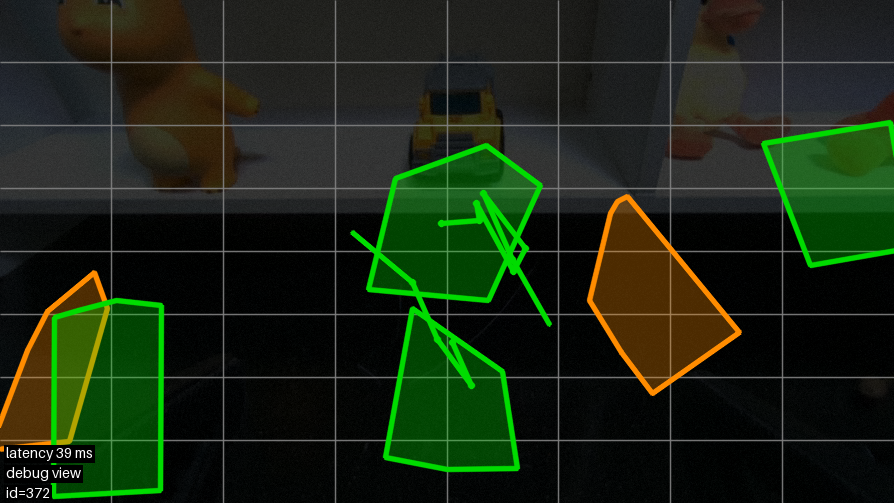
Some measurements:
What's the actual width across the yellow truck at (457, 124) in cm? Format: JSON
{"value_cm": 5.3}
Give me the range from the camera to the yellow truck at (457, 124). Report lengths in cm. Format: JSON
{"value_cm": 27.7}
